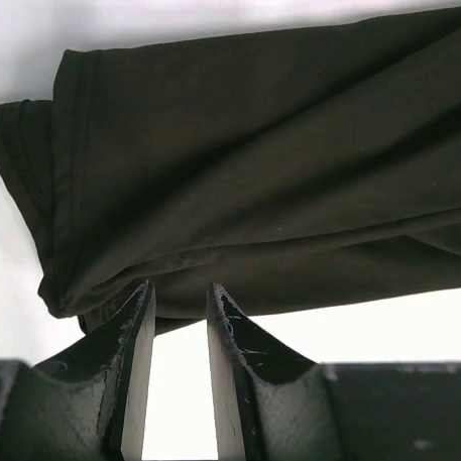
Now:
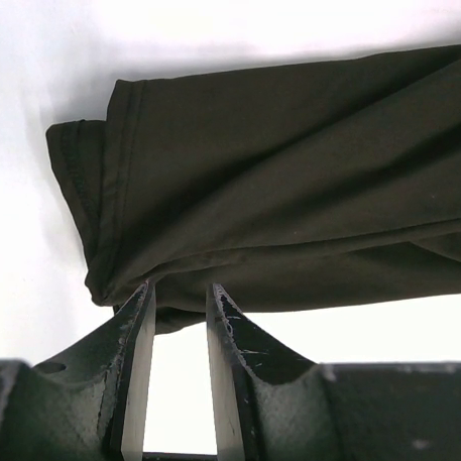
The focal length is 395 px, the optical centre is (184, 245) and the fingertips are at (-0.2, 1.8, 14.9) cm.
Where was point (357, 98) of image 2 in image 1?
[351, 71]
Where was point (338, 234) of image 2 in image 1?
[328, 229]
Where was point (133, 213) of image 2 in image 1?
[92, 210]
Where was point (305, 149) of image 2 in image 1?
[291, 132]
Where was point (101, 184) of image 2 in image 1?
[52, 177]
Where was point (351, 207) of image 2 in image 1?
[343, 198]
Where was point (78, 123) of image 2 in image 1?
[20, 104]
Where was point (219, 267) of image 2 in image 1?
[194, 269]
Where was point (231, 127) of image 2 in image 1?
[204, 107]
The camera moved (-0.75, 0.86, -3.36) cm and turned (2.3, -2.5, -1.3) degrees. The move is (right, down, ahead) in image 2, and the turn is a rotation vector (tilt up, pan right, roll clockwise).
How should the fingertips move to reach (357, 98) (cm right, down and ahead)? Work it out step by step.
Match in image 1: (351, 71)
Lens distortion: small
With the camera's turn undone = (351, 71) rotated by (-2.3, 2.5, 1.3) degrees = (372, 90)
Parallax in x = 372 - 357 = 15 px
Pixels from centre = 372 - 184 = 188 px
Depth = (focal length · move right - pixels from centre · move ahead) / parallax = (395 · (-0.75) - 188 · (-3.36)) / 15 = (-296.25 - (-631.68)) / 15 = 335.43 / 15 = 22.4 cm
Right of the camera = (x - centre x) · depth / focal length = (357 - 184) · 22.4 / 395 = 9.8 cm
Down from the camera = (y - centre y) · depth / focal length = (98 - 245) · 22.4 / 395 = -8.3 cm
From the fingertips = (right, down, depth) - fingertips = (9.8, -8.3, 22.4) - (-0.2, 1.8, 14.9) = (10.0, -10.1, 7.5) cm
Would the fingertips close on that exact spot? no
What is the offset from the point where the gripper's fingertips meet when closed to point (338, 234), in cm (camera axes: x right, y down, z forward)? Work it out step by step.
Match in image 1: (328, 229)
Lens distortion: small
With the camera's turn undone = (328, 229) rotated by (-2.3, 2.5, 1.3) degrees = (348, 248)
Parallax in y = 248 - 234 = 14 px
Pixels from centre = 248 - 245 = 3 px
Depth = (focal length · move down - pixels from centre · move ahead) / parallax = (395 · 0.86 - 3 · (-3.36)) / 14 = (339.7 - (-10.08)) / 14 = 349.78 / 14 = 25.0 cm
Right of the camera = (x - centre x) · depth / focal length = (338 - 184) · 25.0 / 395 = 9.7 cm
Down from the camera = (y - centre y) · depth / focal length = (234 - 245) · 25.0 / 395 = -0.7 cm
From the fingertips = (right, down, depth) - fingertips = (9.7, -0.7, 25.0) - (-0.2, 1.8, 14.9) = (9.9, -2.5, 10.1) cm
Would the fingertips close on that exact spot? no
